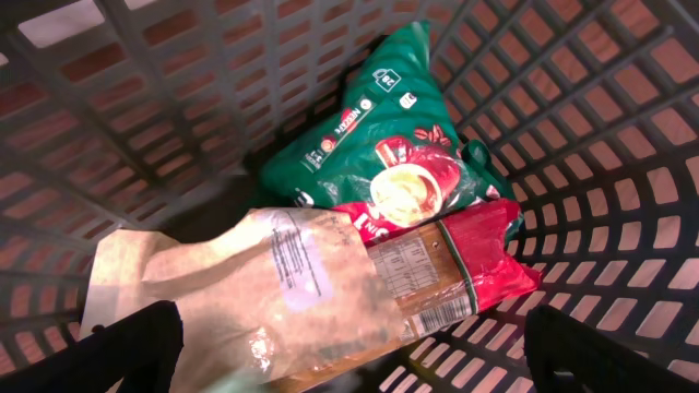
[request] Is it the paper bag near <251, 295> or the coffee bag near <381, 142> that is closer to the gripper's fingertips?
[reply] the paper bag
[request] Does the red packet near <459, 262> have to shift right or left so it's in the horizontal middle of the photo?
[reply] left
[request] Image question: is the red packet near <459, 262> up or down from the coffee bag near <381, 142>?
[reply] down
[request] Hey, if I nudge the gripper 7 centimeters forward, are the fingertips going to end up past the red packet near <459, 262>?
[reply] no
